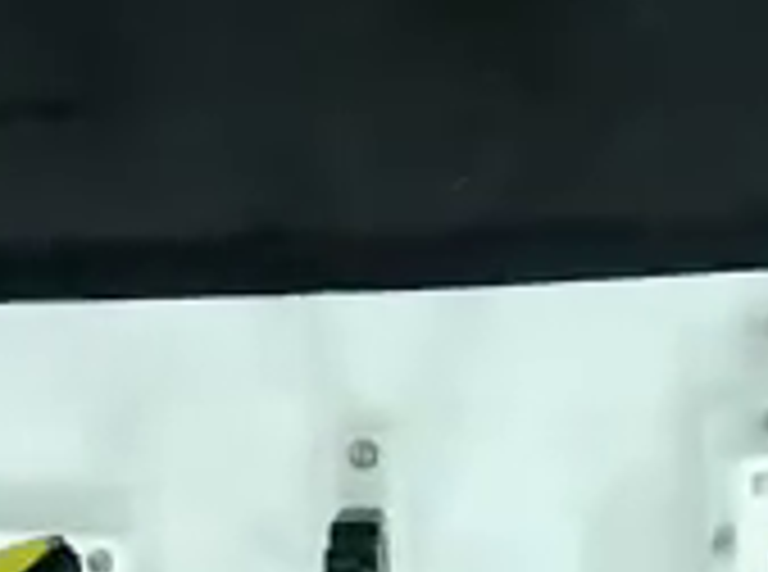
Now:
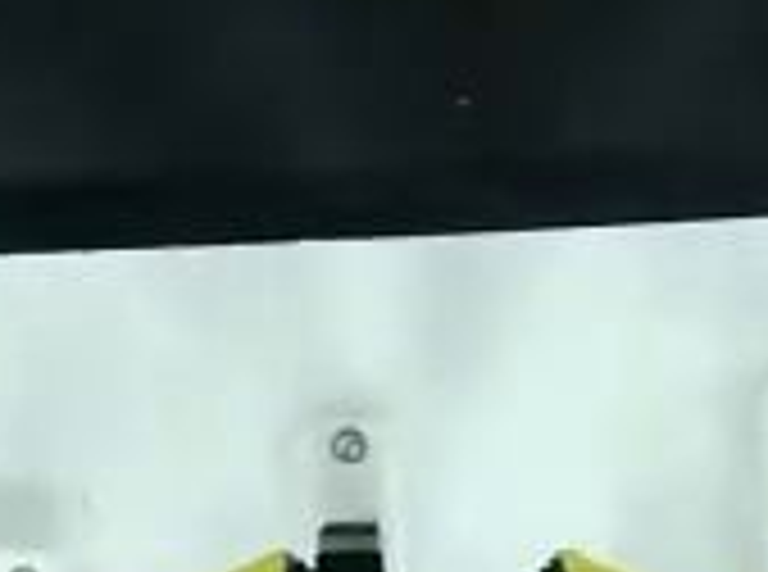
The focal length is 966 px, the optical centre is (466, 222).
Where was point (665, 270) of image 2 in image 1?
[621, 313]
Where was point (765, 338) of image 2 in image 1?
[705, 371]
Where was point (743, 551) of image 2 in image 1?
[685, 543]
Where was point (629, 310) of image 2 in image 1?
[590, 346]
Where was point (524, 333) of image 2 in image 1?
[504, 365]
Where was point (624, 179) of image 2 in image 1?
[590, 239]
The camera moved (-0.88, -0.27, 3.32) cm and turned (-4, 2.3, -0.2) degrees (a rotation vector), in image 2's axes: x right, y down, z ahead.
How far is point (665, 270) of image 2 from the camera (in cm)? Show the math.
Match in image 1: (621, 313)
Lens distortion: small
Without the rotation = (621, 313) rotated by (4, -2.3, 0.2) degrees = (581, 245)
Disparity in x = 581 − 665 = -84 px
Pixels from centre = 581 − 466 = 115 px
Depth = (focal length × move right − pixels from centre × move ahead) ÷ disparity = (966 × (-0.88) − 115 × 3.32) ÷ (-84) = (-850.08 − 381.8) ÷ (-84) = -1231.88 ÷ (-84) = 14.7 cm
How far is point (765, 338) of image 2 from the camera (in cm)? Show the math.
Match in image 1: (705, 371)
Lens distortion: too large to triangulate
Estimated depth ≈ 14.1 cm
